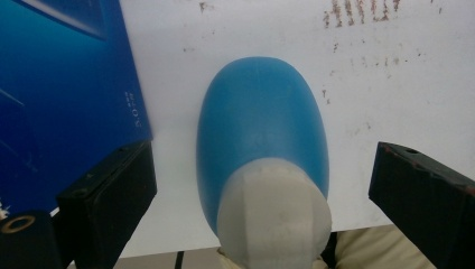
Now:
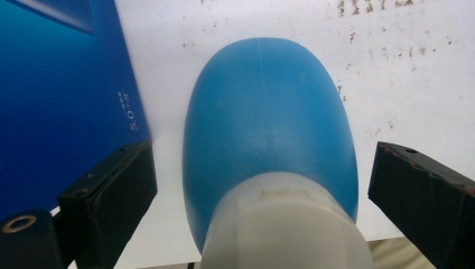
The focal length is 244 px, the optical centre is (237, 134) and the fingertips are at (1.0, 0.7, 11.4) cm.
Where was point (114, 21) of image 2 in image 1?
[121, 27]
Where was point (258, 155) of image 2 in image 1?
[257, 146]
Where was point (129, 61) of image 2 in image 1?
[133, 62]
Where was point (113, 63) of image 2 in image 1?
[120, 65]
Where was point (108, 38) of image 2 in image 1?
[116, 44]
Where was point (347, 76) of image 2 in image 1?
[331, 82]
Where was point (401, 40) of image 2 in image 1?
[378, 51]
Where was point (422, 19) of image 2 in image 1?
[396, 33]
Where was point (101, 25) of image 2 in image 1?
[111, 33]
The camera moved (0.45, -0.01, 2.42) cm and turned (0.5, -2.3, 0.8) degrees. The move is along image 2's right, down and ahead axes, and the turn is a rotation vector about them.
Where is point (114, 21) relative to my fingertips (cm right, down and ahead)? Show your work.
Same point in image 1: (121, 27)
Lens distortion: small
With the camera's turn undone = (121, 27) rotated by (-0.5, 2.3, -0.8) degrees = (132, 33)
Parallax in x = 132 - 114 = 18 px
Pixels from centre = 132 - 237 = -105 px
Depth = (focal length * move right - pixels from centre * move ahead) / parallax = (244 * 0.45 - (-105) * 2.42) / 18 = (109.8 - (-254.1)) / 18 = 363.9 / 18 = 20.2 cm
Right of the camera ~ -10.3 cm
Down from the camera ~ -9.5 cm
Offset = (right, down, depth) - fingertips = (-10.3, -9.5, 20.2) - (1.0, 0.7, 11.4) = (-11.3, -10.2, 8.8) cm
Is that point where the fingertips would close? no
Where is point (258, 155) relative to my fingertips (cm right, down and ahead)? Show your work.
Same point in image 1: (257, 146)
Lens distortion: small
With the camera's turn undone = (257, 146) rotated by (-0.5, 2.3, -0.8) degrees = (267, 148)
Parallax in x = 267 - 258 = 9 px, too small to triangulate
Estimated depth ~ 7.4 cm
Right of the camera = (x - centre x) * depth / focal length = (258 - 237) * 7.4 / 244 = 0.6 cm
Down from the camera = (y - centre y) * depth / focal length = (155 - 134) * 7.4 / 244 = 0.6 cm
Offset = (right, down, depth) - fingertips = (0.6, 0.6, 7.4) - (1.0, 0.7, 11.4) = (-0.4, -0.1, -4.0) cm
Is that point where the fingertips would close? maybe
